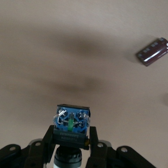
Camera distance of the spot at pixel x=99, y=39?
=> 26.6 centimetres
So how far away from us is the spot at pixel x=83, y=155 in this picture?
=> 39.3 centimetres
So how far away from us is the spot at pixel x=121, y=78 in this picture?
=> 29.3 centimetres
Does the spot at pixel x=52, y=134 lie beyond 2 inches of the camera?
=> yes
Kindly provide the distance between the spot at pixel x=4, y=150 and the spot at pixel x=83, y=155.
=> 33.3 centimetres
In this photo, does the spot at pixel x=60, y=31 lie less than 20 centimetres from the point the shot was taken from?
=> no
